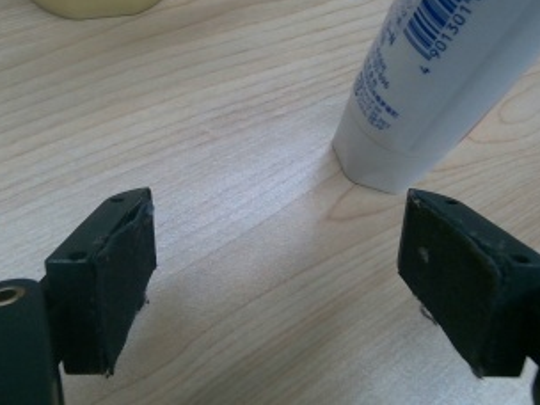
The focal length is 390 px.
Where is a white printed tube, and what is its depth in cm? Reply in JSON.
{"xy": [469, 27], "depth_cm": 8.3}
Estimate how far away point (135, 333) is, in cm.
11.0
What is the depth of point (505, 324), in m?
0.07
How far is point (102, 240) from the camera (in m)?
0.07
